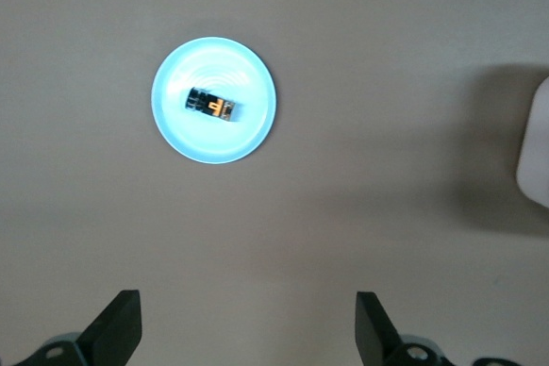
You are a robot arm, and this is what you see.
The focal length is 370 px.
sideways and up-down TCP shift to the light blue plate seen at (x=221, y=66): 6.4 centimetres to the left, then 18.8 centimetres up
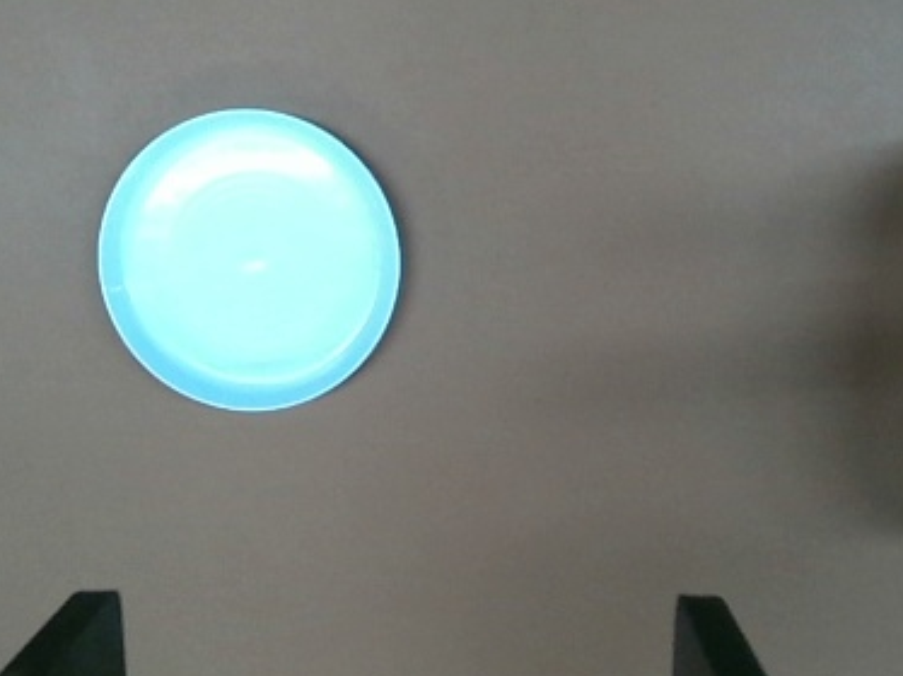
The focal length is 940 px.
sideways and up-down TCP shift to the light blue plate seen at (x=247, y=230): 12.1 centimetres to the left, then 6.5 centimetres up
